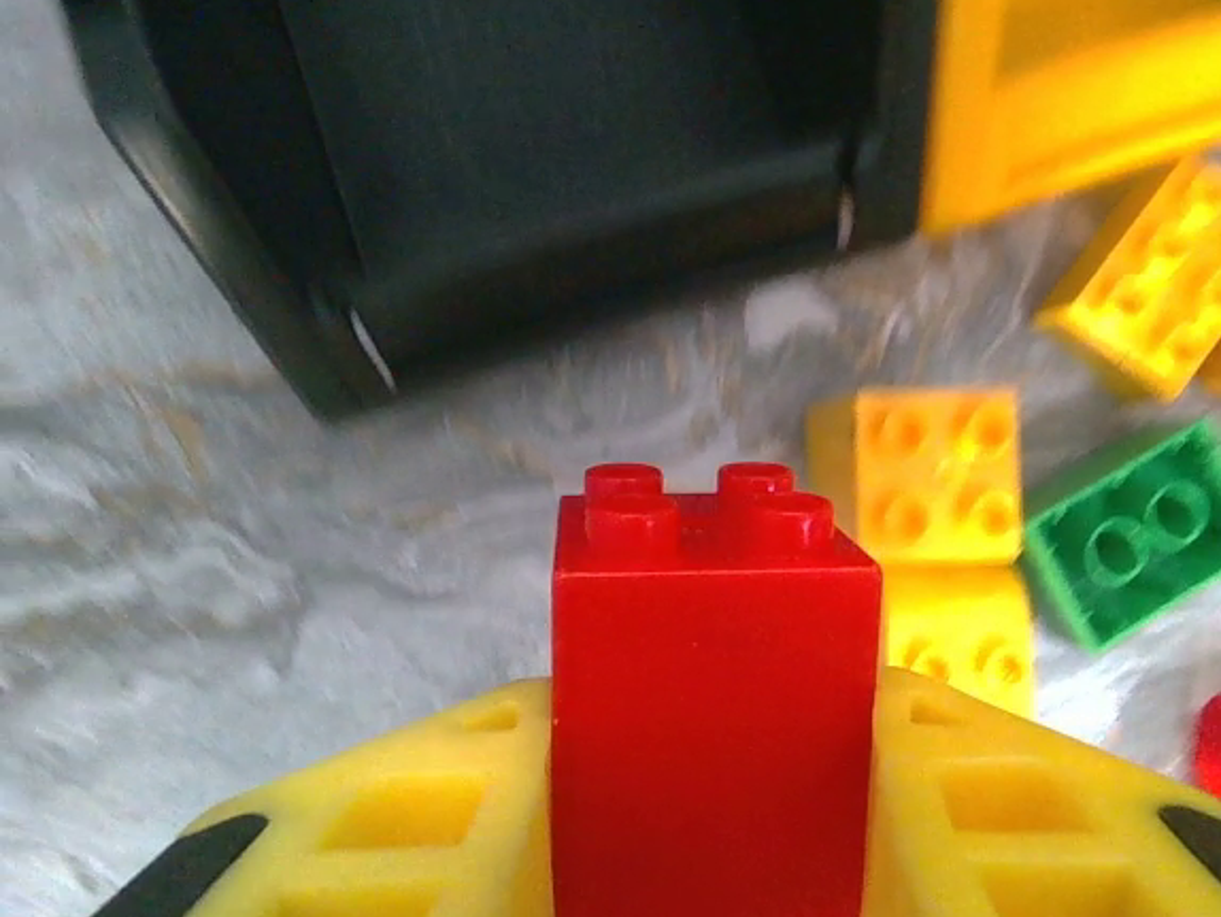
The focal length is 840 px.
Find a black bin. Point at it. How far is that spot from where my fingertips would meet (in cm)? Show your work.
Where the fingertips would meet: pixel (702, 725), depth ≈ 9.3 cm
Black bin: pixel (577, 262), depth ≈ 14.8 cm
Ahead = object depth - fingertip depth = 14.8 - 9.3 = 5.5 cm
Right of the fingertips ≈ -2.1 cm
Down from the fingertips ≈ -6.1 cm
Distance = √(ahead² + right² + down²) = √(5.5² + (-2.1)² + (-6.1)²) = 8.5 cm
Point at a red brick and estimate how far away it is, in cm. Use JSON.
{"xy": [713, 677], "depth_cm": 7.4}
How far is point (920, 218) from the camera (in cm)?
16.2
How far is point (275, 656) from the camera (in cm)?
17.7
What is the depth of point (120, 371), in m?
0.177
